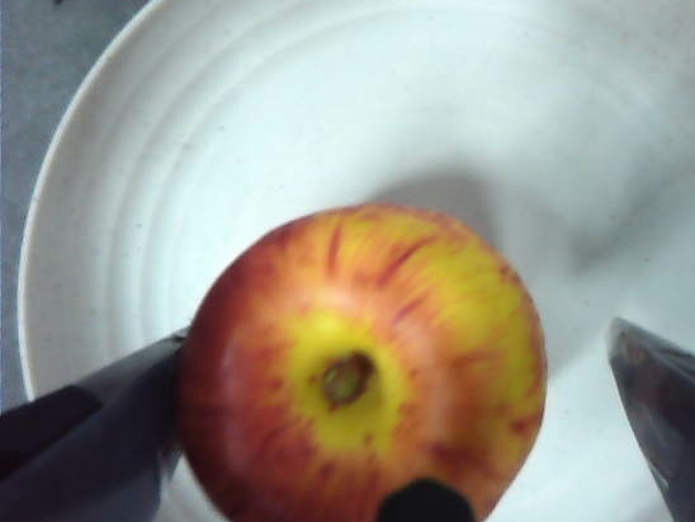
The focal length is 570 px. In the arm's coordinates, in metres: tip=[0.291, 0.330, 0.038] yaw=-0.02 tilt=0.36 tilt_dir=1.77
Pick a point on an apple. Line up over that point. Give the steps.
Apple: pixel (360, 367)
Going straight down, the gripper lands at: (415, 335)
Error right in the image ~ -0.006 m
Error up in the image ~ 0.003 m
Image right, in the arm's axes = (cos(yaw), sin(yaw)) = (cos(-0.02), sin(-0.02)) = (1.000, -0.020)
Image up, in the arm's axes = (-sin(yaw), cos(yaw)) = (0.020, 1.000)
Move = error right * image right + error up * image up = -0.006 * (1.000, -0.020) + 0.003 * (0.020, 1.000) = (-0.006, 0.003) m
New position = tip + move = (0.291, 0.330) + (-0.006, 0.003) = (0.285, 0.333) m
Length of the move = sqrt((-0.006)**2 + 0.003**2) = 0.007 m
Lined up before moving (within 0.02 m)? 0.007 < 0.02, so yes
